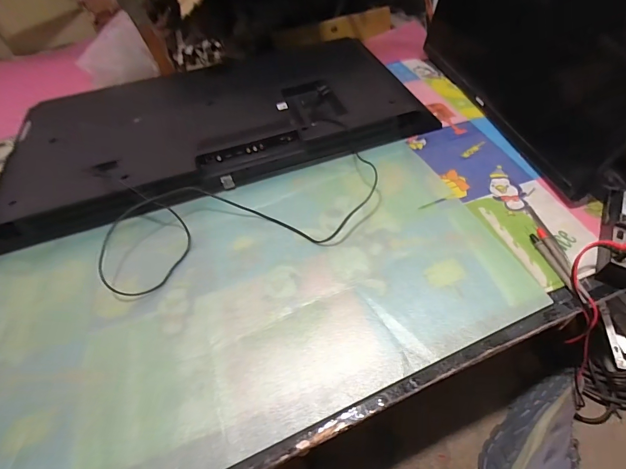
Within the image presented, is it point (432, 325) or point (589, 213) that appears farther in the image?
point (589, 213)

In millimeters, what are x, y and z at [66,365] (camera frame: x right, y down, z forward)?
(-369, 199, 591)

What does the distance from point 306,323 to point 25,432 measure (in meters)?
0.38

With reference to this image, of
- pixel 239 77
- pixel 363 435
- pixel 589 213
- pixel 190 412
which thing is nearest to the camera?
pixel 190 412

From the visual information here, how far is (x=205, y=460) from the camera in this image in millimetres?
461

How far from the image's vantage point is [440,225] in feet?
2.01

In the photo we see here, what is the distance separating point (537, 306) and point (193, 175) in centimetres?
62.9

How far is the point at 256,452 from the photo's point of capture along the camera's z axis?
0.46m

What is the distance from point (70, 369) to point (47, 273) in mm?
215

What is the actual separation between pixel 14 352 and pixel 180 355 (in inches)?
11.08

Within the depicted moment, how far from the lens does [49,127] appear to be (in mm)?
998

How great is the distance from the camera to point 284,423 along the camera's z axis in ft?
1.56

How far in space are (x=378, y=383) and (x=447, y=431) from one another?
39.8cm

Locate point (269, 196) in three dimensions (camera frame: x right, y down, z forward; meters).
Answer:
(-0.079, -0.074, 0.711)

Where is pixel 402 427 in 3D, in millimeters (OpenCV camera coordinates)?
(179, 383, 704)

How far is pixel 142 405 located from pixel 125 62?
0.95 m

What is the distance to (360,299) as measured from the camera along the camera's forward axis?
554 millimetres

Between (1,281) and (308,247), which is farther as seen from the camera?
(1,281)

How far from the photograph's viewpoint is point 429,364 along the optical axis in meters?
0.48

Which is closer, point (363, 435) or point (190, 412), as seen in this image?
point (190, 412)

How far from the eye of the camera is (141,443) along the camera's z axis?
1.585 feet

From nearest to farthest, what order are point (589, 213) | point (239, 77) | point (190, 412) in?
point (190, 412), point (589, 213), point (239, 77)

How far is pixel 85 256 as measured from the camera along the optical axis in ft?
2.40
